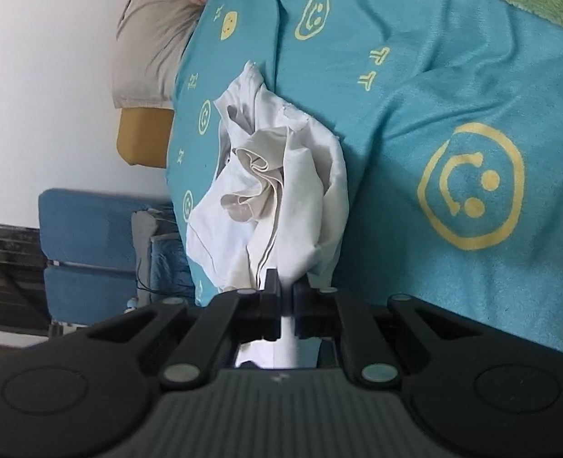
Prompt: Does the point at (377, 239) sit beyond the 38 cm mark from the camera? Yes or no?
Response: no

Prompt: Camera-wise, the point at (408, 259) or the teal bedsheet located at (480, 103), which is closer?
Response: The teal bedsheet located at (480, 103), I think.

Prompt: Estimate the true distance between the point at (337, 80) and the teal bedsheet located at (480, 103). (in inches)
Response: ~6.6 in

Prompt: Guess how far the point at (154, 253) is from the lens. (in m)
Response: Looks like 1.106 m.

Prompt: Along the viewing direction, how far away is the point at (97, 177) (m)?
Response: The point at (97, 177) sits about 1.267 m away.

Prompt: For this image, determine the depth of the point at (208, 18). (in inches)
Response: Close to 29.4 in.

